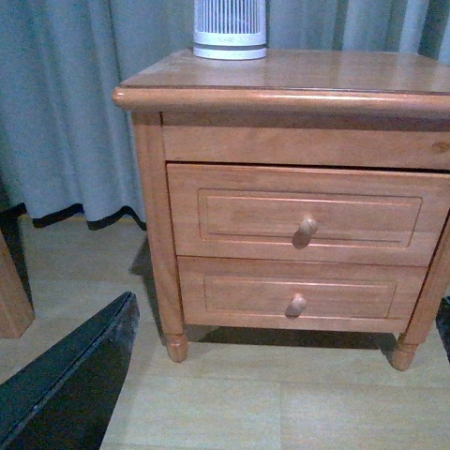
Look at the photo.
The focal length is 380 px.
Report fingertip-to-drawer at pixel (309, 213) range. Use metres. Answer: 0.376 m
